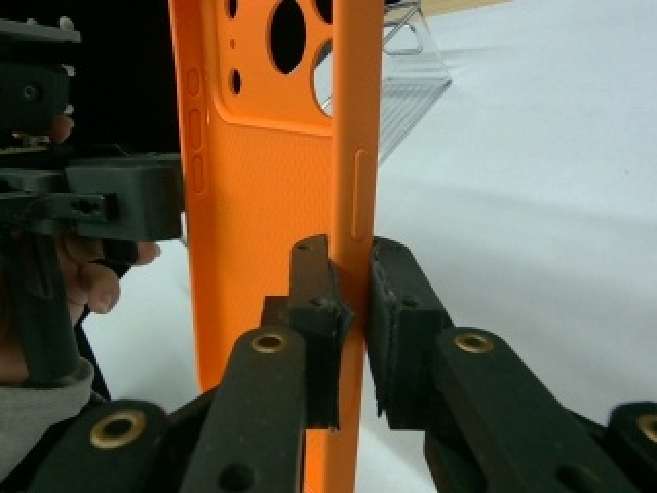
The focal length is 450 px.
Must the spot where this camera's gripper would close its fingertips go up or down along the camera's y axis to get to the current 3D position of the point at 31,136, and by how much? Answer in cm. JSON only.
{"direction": "up", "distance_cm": 5.9}

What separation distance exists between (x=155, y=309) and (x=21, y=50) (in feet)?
0.88

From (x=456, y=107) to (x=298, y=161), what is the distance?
0.946 feet

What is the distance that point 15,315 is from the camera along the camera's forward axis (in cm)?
21.2

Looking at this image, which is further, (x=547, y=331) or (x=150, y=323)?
(x=150, y=323)

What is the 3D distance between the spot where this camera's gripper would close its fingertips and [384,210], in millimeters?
217

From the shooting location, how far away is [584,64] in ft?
1.00

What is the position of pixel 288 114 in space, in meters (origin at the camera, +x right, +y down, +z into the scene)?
(-0.009, -0.030, 0.102)

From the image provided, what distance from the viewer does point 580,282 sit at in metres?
0.21

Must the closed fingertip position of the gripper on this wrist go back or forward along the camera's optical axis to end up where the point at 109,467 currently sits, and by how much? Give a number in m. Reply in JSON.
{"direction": "back", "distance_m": 0.069}

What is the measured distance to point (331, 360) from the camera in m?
0.07

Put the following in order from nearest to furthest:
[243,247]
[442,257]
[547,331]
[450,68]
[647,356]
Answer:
1. [243,247]
2. [647,356]
3. [547,331]
4. [442,257]
5. [450,68]

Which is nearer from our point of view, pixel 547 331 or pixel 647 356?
pixel 647 356

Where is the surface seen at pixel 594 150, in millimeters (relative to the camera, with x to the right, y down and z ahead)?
(149, -54, 256)

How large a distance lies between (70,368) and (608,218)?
28.5 cm

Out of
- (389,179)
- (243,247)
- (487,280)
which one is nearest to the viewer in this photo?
(243,247)

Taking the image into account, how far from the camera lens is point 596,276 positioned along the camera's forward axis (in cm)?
21.1

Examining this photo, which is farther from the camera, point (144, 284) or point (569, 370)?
point (144, 284)

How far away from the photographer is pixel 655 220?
0.696 feet

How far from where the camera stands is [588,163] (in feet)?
0.83

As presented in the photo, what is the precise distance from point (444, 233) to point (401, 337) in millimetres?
219

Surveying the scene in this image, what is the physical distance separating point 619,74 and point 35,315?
0.36 metres

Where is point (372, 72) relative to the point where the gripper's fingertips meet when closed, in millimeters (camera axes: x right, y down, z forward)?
(3, -35, -38)

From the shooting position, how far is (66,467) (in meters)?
0.04

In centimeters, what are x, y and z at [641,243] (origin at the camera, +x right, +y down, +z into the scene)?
(14.3, -0.1, 20.9)

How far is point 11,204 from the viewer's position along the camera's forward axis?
0.469 ft

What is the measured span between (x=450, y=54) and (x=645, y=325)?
1.001 feet
